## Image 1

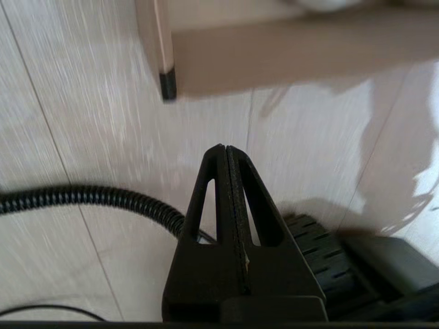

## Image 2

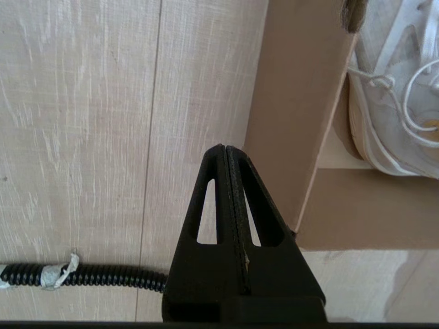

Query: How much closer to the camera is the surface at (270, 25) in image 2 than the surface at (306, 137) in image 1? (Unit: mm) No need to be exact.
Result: 128mm
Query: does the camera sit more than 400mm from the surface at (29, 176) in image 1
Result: no
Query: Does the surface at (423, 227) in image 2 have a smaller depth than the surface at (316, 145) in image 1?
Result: yes
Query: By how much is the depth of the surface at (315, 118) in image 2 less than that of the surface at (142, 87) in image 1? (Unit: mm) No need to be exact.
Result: 86mm
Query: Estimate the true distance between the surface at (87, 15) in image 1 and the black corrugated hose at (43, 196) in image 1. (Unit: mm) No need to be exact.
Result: ~171mm
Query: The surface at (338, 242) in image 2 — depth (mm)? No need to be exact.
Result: ~193mm
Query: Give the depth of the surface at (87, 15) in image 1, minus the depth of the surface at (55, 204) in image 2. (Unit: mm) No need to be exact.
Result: -72mm
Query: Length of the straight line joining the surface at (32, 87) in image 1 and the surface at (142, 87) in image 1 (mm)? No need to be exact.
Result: ~88mm
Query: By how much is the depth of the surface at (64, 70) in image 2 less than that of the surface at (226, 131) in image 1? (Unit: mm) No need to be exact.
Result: 83mm
